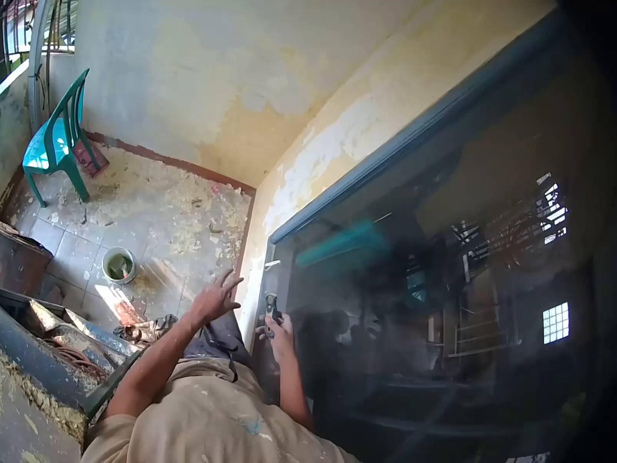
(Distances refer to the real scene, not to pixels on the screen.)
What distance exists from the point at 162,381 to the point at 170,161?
155.6 centimetres

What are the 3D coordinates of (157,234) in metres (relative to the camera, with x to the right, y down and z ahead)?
(-0.926, 0.017, 1.245)

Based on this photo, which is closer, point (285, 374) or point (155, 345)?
point (155, 345)

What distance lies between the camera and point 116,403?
181 mm

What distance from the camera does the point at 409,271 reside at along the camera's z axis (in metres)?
1.945

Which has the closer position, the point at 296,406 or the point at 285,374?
the point at 296,406

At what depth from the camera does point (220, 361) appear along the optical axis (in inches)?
19.47

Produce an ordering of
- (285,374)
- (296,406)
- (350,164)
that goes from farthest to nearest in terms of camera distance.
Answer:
1. (350,164)
2. (285,374)
3. (296,406)

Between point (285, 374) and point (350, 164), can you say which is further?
point (350, 164)

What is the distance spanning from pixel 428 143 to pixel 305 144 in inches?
28.30

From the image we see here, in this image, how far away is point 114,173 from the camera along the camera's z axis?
1.144 metres

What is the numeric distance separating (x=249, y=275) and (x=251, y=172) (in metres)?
0.718

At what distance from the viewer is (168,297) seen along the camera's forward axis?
114.1 centimetres

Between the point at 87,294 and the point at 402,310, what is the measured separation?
7.812 feet

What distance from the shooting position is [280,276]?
108.3 cm

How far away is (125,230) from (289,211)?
103.0 cm

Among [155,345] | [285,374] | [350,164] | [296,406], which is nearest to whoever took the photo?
[155,345]

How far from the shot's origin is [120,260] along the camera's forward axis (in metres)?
0.967

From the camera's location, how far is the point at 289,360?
17.98 inches

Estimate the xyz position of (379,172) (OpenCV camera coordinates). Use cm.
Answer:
(20.5, -16.6, 64.1)

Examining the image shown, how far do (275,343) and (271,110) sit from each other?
108.3 centimetres

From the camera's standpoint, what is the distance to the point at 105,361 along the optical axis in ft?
1.364

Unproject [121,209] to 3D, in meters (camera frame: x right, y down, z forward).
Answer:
(-1.162, -0.143, 1.142)
